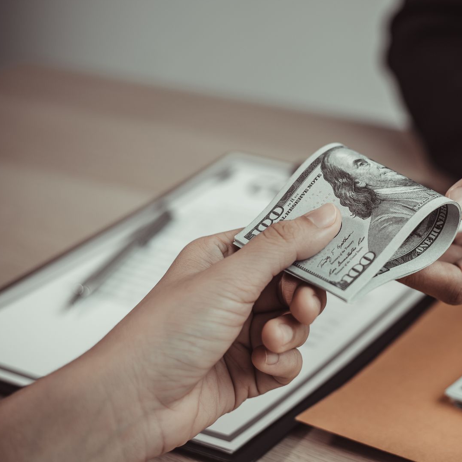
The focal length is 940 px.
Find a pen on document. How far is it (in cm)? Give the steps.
Position in the image: (119, 258)
Edges: (69, 304), (170, 212)
Apparent span = sqrt((170 - 69)^2 + (304 - 212)^2) = 137 px
Real span: about 10.0 cm
Distance from the camera = focal length * real span / apparent span = 940 * 10.0 / 137 = 68.6 cm
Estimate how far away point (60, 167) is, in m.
0.871
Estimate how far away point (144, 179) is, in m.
0.854
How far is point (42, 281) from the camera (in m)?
0.674
